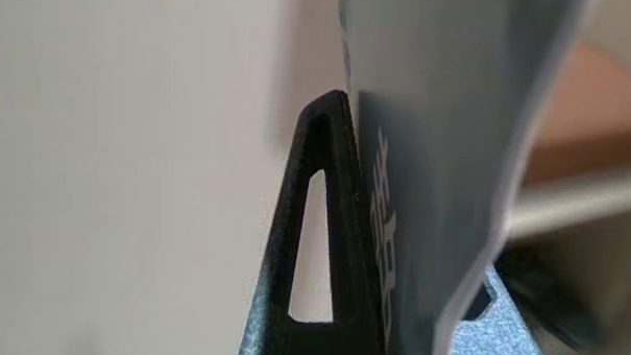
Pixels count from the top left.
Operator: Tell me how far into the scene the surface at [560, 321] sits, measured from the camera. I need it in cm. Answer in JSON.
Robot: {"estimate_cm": 119.5}
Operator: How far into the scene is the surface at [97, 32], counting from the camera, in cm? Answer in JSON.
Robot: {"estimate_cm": 33.3}
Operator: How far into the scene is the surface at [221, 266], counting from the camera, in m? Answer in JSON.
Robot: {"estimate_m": 0.489}
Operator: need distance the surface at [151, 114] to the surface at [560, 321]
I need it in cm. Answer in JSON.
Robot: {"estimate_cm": 100.6}
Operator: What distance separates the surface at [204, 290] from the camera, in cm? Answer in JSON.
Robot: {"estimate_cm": 49.4}
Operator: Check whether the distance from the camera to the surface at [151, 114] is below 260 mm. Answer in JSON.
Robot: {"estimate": false}
